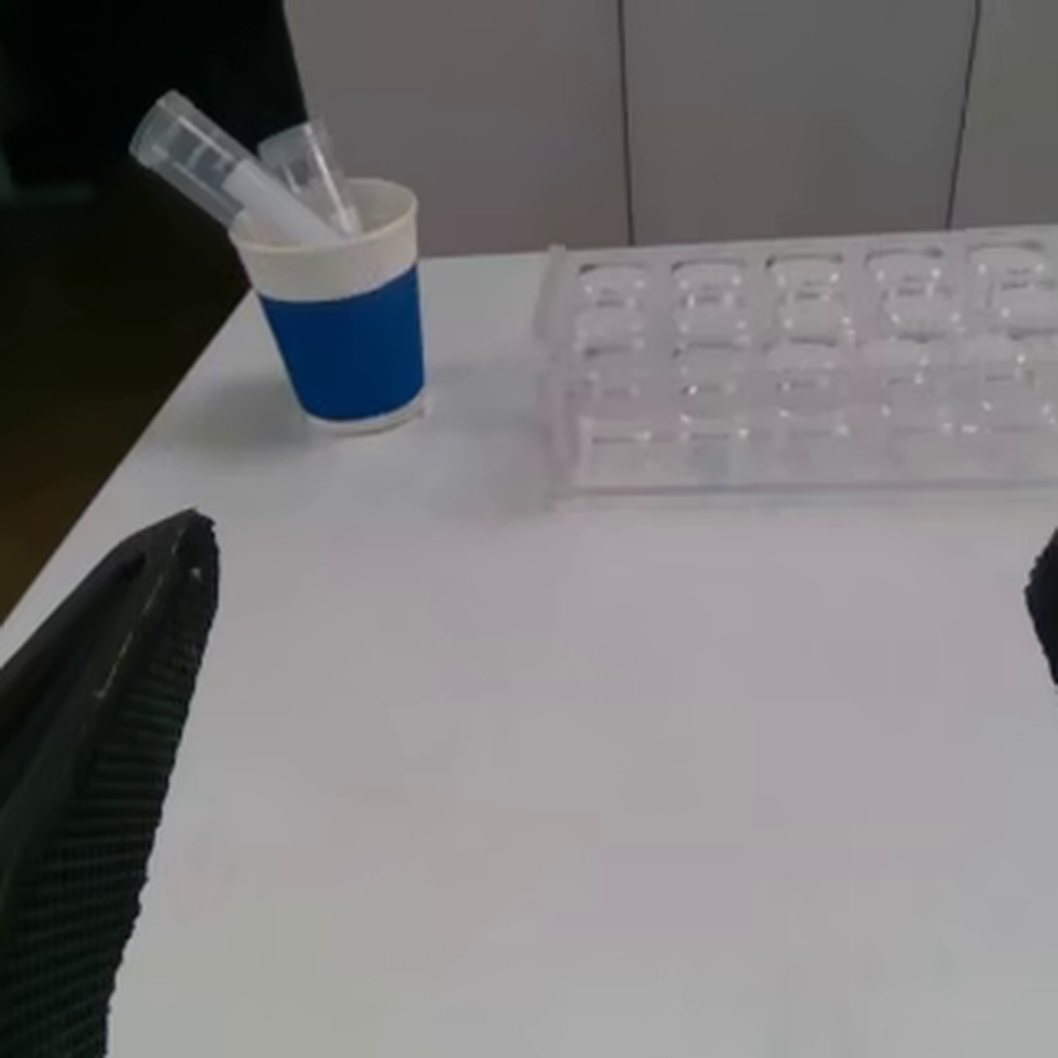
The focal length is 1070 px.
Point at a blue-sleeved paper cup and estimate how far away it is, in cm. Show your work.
Position in the image: (332, 292)
Edge pixels: (275, 335), (419, 287)
Span in pixels = √((419 − 275)² + (335 − 287)²) = 152 px
Physical span ≈ 6.4 cm
Distance from the camera = focal length × physical span ÷ span in pixels = 1070 × 6.4 ÷ 152 = 45.1 cm
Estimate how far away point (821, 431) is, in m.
0.397
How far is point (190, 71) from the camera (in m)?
3.313
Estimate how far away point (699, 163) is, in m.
1.341
